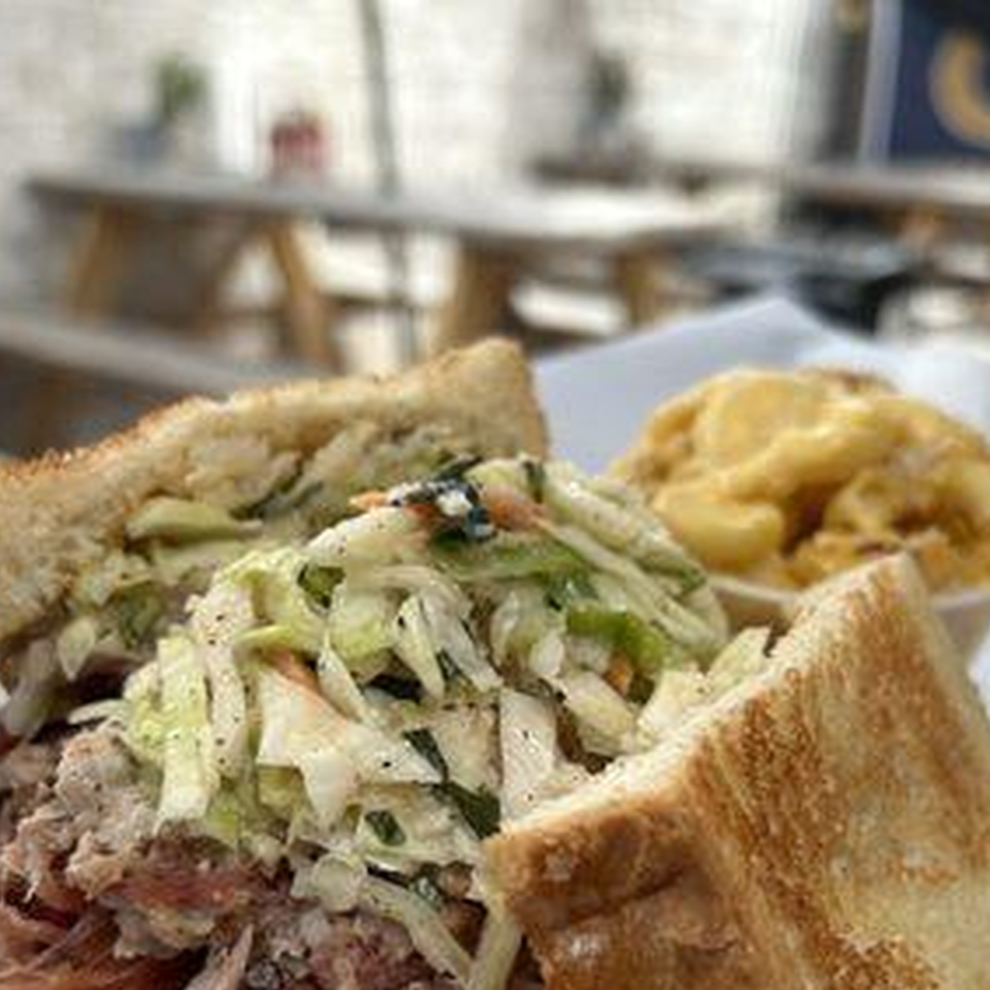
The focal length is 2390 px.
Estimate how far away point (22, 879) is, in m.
0.335
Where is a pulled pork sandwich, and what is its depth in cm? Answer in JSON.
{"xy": [281, 830], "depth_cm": 31.9}
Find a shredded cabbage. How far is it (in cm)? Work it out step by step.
Location: (386, 666)
Opposite edges: (22, 673), (764, 652)
Size in pixels = √((764 − 22)² + (673 − 652)²) = 742 px
True size ≈ 10.4 cm
Depth = focal length × true size / size in pixels = 2390 × 10.4 / 742 = 33.5 cm
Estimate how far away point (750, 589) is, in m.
0.424
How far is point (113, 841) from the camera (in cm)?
32.0
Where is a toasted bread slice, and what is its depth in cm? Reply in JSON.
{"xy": [795, 946], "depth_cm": 30.0}
